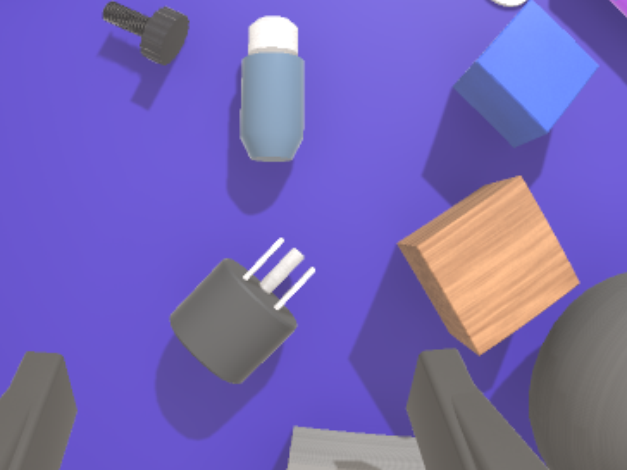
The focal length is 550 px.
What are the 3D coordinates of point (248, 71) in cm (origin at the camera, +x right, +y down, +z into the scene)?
(-2.0, -5.1, 16.6)

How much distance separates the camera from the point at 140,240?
0.185 meters

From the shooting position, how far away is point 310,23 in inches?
7.24

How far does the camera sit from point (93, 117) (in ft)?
0.604

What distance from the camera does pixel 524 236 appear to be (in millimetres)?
148

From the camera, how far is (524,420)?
185mm

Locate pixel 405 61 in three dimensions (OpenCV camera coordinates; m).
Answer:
(0.033, -0.060, 0.184)

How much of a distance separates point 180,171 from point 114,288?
0.156 feet

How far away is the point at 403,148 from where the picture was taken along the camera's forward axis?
0.604 ft

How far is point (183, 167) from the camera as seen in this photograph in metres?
0.184

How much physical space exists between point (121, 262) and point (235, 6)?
10.0 cm

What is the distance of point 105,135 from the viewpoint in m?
0.184
